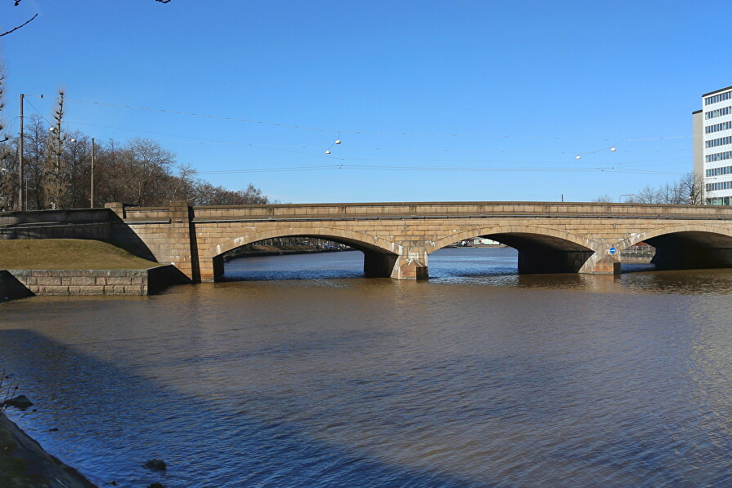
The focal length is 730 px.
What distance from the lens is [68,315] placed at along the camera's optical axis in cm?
2545

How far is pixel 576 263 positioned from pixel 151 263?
29269 mm

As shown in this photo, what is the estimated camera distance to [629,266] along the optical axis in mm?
65332

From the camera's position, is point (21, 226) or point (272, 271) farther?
point (272, 271)

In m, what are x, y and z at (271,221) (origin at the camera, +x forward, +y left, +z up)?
(45.59, 5.87, 1.43)

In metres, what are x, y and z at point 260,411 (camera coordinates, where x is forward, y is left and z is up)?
(12.26, 1.75, -2.77)

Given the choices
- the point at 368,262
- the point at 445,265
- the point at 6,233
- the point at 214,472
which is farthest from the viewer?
the point at 445,265

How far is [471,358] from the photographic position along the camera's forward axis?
17.5 meters

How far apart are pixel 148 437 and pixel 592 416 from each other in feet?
22.5

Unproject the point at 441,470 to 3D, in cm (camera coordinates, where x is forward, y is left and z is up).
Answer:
(940, -96, -287)

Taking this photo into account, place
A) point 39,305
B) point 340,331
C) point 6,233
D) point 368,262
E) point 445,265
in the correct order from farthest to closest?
point 445,265
point 368,262
point 6,233
point 39,305
point 340,331

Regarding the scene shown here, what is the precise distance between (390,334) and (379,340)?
121 centimetres

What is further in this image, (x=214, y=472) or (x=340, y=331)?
(x=340, y=331)

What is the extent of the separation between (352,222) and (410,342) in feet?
85.3

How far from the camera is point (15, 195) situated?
217ft

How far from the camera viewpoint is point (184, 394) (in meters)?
13.5

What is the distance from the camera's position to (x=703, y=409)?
12410 millimetres

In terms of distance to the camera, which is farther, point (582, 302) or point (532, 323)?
point (582, 302)

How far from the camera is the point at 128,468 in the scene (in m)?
9.31

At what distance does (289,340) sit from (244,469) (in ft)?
36.8

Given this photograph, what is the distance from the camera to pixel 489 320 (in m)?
25.2

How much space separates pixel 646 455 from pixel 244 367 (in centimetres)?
911

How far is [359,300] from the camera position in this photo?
111 feet
